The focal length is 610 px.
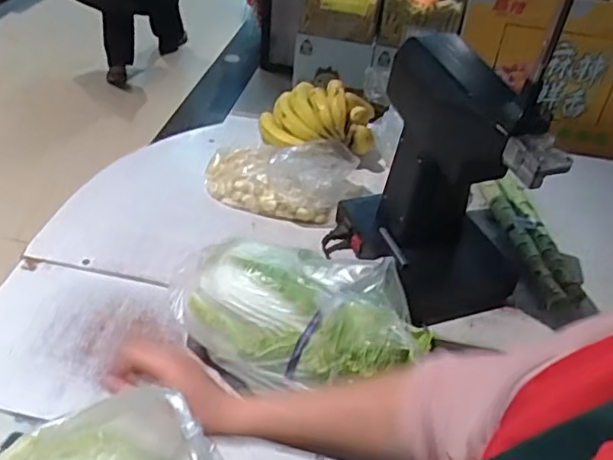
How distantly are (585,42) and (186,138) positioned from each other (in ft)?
5.095

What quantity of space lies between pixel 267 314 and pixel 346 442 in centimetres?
26.1

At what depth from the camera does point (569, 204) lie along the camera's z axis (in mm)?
1233

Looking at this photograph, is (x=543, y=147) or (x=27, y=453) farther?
(x=543, y=147)

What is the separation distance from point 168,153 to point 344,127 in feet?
1.265

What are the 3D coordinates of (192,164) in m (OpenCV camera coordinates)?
(-0.245, -0.140, 1.317)

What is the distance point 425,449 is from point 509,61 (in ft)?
7.061

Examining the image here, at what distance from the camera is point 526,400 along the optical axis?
0.287 metres

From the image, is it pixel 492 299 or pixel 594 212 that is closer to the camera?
pixel 492 299

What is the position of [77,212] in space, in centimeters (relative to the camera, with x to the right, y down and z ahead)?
(-41.0, -3.1, 109.6)

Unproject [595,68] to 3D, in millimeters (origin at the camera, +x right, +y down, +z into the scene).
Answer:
(1066, -597, 2253)

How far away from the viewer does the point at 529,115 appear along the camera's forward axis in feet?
2.317

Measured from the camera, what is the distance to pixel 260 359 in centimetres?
76.6

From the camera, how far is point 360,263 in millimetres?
786

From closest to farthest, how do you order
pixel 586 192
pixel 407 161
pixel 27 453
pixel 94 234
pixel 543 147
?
pixel 27 453 < pixel 543 147 < pixel 407 161 < pixel 94 234 < pixel 586 192

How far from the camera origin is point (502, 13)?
2.226 m

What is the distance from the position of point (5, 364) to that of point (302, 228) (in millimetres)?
523

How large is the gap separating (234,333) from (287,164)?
40.0 centimetres

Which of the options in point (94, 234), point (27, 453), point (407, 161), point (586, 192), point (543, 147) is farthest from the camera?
point (586, 192)

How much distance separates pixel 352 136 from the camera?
1.177 meters

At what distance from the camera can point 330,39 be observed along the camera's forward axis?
2.571 m

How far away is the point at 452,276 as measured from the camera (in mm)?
956

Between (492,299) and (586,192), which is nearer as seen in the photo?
(492,299)
